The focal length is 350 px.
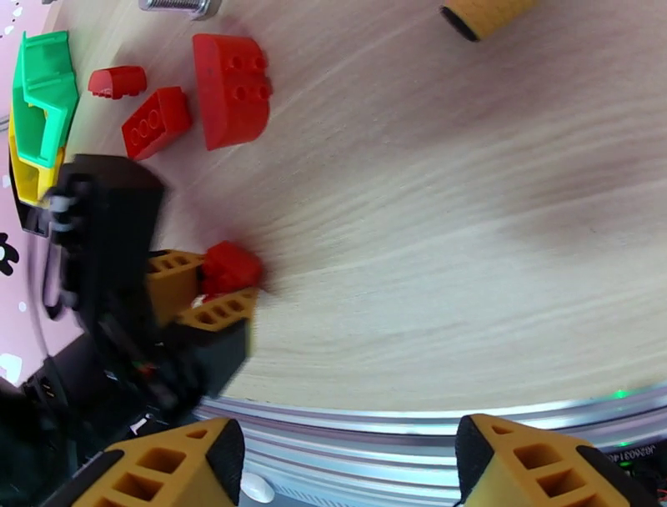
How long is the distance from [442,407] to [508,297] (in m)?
0.084

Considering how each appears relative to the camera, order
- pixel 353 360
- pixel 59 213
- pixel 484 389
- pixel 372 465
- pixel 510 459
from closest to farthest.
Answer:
pixel 510 459, pixel 59 213, pixel 484 389, pixel 353 360, pixel 372 465

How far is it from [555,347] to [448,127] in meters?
0.112

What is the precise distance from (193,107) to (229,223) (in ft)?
0.269

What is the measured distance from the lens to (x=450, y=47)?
114 millimetres

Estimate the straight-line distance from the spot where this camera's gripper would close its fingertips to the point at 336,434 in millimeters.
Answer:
188

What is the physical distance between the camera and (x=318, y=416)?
10.07 inches

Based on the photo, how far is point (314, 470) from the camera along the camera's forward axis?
0.994ft

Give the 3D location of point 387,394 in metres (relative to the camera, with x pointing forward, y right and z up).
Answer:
(0.206, 0.026, -0.081)

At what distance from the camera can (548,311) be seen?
0.137 m

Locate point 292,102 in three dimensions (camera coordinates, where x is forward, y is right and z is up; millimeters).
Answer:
(159, -26, 79)

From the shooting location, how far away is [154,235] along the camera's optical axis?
11.8 centimetres

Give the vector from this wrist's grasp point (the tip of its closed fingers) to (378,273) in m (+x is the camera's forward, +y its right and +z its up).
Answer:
(0.084, 0.014, 0.044)

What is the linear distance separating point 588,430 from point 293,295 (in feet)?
0.655

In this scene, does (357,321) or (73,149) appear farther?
(73,149)

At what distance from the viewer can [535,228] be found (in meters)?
0.128

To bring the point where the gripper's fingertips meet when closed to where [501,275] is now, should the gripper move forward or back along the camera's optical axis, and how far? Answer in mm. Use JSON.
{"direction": "forward", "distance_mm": 53}

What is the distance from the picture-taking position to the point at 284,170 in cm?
17.7

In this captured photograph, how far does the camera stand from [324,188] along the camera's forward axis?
0.170 meters

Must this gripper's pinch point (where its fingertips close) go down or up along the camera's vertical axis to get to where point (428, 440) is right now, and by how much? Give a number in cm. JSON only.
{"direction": "down", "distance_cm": 7.0}

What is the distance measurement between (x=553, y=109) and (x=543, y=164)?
0.023 m

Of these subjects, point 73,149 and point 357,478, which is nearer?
point 357,478

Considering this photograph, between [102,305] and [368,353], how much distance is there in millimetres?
145

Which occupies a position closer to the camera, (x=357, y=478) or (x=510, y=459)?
(x=510, y=459)

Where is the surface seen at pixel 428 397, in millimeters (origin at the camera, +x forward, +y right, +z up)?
(191, 49, -78)

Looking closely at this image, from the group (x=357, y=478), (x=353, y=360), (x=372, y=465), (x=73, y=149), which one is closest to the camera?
(x=353, y=360)

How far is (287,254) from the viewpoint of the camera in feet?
0.656
